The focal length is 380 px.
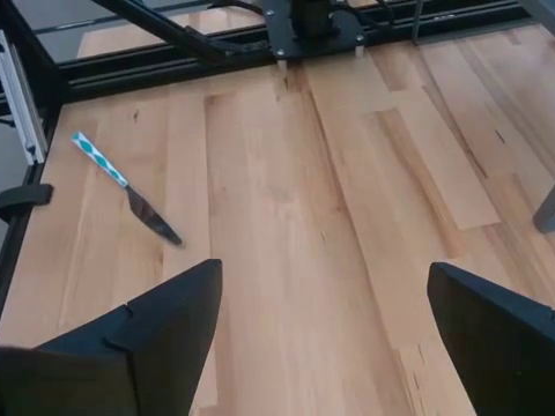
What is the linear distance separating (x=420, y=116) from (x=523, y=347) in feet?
1.321

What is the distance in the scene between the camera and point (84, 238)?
1.270 feet

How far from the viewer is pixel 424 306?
30.1cm

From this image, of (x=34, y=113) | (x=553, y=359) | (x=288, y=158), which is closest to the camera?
(x=553, y=359)

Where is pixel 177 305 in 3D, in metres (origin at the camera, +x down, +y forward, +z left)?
(0.020, 0.076, 0.020)

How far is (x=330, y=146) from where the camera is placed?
416 mm

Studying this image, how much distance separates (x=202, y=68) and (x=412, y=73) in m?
0.277

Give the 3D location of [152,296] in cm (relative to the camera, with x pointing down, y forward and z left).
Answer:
(1.9, 8.0, 2.6)

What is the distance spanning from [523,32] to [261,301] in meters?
0.504

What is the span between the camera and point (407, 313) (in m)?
0.300

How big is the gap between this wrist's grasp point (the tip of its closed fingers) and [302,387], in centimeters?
20.7

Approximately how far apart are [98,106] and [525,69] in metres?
0.553

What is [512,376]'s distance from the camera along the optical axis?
6.9 centimetres

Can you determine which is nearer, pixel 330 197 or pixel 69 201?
pixel 330 197

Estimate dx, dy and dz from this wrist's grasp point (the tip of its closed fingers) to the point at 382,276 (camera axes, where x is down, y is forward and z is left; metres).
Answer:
(0.041, 0.212, -0.075)

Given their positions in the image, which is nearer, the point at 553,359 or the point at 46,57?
the point at 553,359

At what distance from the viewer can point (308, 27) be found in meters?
0.491

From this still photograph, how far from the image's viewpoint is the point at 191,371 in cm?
8.6

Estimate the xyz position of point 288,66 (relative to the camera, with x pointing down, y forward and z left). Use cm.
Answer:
(-19.3, 51.0, -1.6)

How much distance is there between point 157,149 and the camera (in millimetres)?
449

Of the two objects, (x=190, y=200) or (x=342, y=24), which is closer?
(x=190, y=200)

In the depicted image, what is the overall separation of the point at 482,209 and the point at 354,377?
198 mm

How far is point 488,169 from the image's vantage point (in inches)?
14.60

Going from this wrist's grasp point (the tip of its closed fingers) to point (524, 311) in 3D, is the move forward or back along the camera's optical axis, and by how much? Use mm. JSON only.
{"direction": "back", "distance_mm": 38}

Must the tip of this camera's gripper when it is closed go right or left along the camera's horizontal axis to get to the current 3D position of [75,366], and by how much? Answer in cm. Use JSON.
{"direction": "left", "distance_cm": 4.2}

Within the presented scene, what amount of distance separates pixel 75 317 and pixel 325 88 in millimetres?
372

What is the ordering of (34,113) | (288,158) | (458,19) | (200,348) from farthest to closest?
(458,19), (34,113), (288,158), (200,348)
